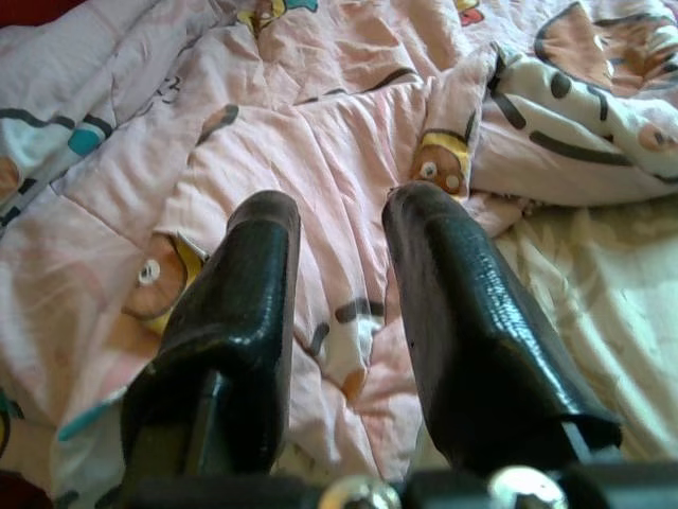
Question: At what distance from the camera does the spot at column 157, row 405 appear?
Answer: ~69 mm

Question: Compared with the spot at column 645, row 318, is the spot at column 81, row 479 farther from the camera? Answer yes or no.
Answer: no

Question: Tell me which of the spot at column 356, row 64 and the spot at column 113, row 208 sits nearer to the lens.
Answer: the spot at column 113, row 208

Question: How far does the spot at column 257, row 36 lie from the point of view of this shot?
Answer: ~497 mm

